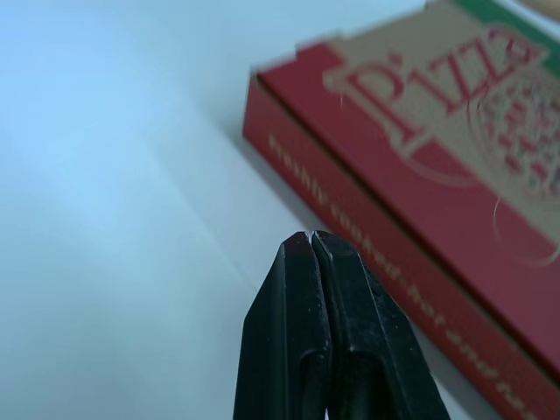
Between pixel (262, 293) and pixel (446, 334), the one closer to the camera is pixel (262, 293).
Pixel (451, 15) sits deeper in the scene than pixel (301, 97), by 2.6 inches.
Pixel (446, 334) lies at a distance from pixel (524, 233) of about 2.1 inches.
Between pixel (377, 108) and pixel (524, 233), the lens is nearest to pixel (524, 233).
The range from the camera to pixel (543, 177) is 6.4 inches.
